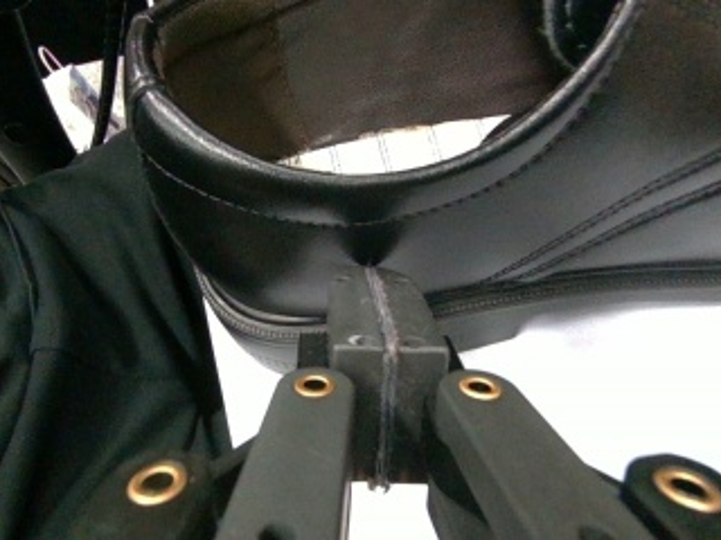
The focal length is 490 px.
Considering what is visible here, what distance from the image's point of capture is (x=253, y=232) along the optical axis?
11.3cm

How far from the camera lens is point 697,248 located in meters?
0.129

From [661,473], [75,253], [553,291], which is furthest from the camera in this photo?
[75,253]

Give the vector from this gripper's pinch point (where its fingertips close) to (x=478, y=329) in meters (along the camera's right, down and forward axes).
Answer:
(0.032, 0.009, 0.021)

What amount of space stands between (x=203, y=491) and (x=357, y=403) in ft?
0.095

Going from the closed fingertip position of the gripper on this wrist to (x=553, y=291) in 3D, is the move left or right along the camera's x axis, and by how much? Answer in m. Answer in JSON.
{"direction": "right", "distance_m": 0.048}

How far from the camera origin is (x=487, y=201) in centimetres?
9.7

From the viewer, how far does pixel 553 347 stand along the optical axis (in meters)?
0.148

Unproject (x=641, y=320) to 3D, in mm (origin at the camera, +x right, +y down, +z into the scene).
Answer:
(79, 14, 145)

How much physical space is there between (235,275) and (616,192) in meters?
0.084

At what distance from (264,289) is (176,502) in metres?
0.068

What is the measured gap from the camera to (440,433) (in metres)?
0.070

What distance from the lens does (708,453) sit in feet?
0.438

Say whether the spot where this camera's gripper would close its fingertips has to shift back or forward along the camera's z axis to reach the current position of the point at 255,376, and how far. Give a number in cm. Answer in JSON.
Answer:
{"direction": "forward", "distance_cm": 4.8}

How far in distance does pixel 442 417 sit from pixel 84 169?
0.346 metres

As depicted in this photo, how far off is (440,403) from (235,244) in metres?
0.070

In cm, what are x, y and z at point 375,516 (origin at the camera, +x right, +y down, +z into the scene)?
(0.3, 6.3, 12.5)

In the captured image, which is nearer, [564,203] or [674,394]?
[564,203]

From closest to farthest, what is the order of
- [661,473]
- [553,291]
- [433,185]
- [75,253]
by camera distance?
1. [661,473]
2. [433,185]
3. [553,291]
4. [75,253]

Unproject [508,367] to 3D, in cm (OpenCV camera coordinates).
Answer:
(4.1, 2.8, 14.1)

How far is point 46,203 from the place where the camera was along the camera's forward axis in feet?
1.001

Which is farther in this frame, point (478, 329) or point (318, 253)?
point (478, 329)

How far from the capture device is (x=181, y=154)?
0.085 meters

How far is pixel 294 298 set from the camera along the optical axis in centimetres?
11.6

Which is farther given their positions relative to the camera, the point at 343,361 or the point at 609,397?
the point at 609,397

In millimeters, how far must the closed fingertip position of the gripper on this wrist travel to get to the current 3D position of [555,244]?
47
